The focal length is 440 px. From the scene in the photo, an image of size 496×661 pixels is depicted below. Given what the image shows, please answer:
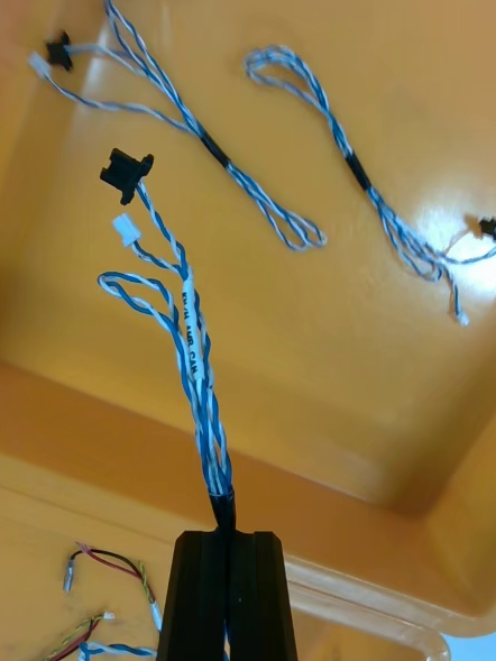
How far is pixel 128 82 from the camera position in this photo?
7.85 inches

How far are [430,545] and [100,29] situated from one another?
32.8 centimetres

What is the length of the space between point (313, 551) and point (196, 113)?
0.22 m

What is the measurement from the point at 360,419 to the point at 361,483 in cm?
4.5

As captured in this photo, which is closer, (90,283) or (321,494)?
(90,283)

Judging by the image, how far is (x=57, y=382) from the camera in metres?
0.24

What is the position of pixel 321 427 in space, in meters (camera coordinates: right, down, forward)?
(0.043, 0.057, 0.263)

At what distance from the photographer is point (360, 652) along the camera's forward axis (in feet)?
0.92

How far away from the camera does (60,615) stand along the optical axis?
285mm

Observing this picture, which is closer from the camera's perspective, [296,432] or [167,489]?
[167,489]

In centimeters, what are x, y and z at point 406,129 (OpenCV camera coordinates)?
(7.7, -9.8, 21.7)

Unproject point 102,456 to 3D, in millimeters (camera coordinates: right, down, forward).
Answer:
(-69, 60, 209)

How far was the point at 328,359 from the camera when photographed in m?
0.25

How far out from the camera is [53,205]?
21.3 cm

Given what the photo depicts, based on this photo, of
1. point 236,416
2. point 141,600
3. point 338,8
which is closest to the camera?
point 338,8

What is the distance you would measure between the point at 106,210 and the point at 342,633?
12.11 inches

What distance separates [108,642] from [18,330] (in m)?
0.23

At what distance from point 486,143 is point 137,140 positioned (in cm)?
17.1

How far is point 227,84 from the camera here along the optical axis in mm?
204

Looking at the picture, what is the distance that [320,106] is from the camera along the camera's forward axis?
0.21 meters

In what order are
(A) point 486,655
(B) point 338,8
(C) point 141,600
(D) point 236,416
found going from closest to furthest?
1. (B) point 338,8
2. (D) point 236,416
3. (C) point 141,600
4. (A) point 486,655

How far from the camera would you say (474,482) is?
27.0 cm

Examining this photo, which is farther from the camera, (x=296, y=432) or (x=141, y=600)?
(x=141, y=600)
